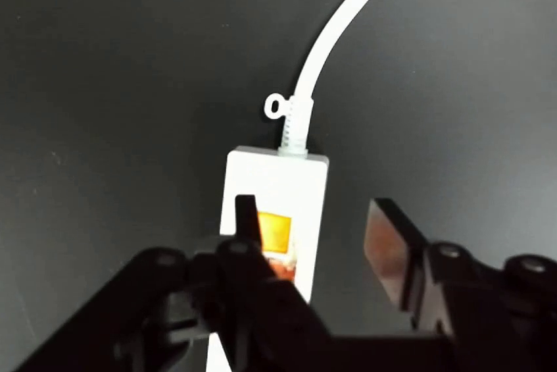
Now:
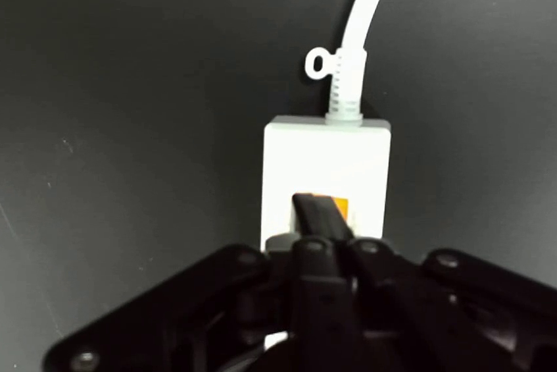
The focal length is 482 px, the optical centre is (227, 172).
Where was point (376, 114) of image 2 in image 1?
[319, 150]
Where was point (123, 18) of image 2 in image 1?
[116, 54]
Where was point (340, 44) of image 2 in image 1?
[293, 92]
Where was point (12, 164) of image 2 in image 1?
[3, 171]
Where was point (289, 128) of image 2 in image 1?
[247, 156]
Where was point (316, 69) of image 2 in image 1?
[273, 111]
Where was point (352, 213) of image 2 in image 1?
[293, 230]
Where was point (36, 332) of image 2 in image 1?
[8, 326]
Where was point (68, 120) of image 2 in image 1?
[59, 136]
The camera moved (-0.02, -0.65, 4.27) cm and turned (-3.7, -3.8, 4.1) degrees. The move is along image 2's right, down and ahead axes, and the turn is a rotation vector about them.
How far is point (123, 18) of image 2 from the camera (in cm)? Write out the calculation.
Same point in image 1: (116, 54)
Lens distortion: small
Corrected for the turn = (116, 54) rotated by (3.7, 3.8, -4.1) degrees = (138, 30)
Disparity in x = 138 - 123 = 15 px
Pixels from centre = 138 - 227 = -89 px
Depth = (focal length * move right - pixels from centre * move ahead) / disparity = (482 * (-0.02) - (-89) * 4.27) / 15 = (-9.64 - (-380.03)) / 15 = 370.39 / 15 = 24.7 cm
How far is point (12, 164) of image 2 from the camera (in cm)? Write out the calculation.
Same point in image 1: (3, 171)
Lens distortion: small
Corrected for the turn = (3, 171) rotated by (3.7, 3.8, -4.1) degrees = (40, 155)
Disparity in x = 40 - 12 = 28 px
Pixels from centre = 40 - 227 = -187 px
Depth = (focal length * move right - pixels from centre * move ahead) / disparity = (482 * (-0.02) - (-187) * 4.27) / 28 = (-9.64 - (-798.49)) / 28 = 788.85 / 28 = 28.2 cm
